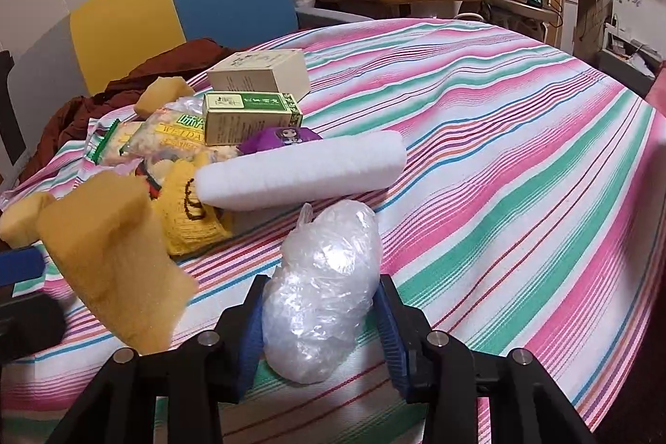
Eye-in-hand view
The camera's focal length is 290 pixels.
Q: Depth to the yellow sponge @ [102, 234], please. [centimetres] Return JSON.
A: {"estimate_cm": 8.6}
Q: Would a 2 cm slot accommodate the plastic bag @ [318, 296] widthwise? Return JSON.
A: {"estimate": false}
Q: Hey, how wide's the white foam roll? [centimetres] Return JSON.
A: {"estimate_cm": 2.6}
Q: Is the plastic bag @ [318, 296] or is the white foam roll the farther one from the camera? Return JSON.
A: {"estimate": "white foam roll"}
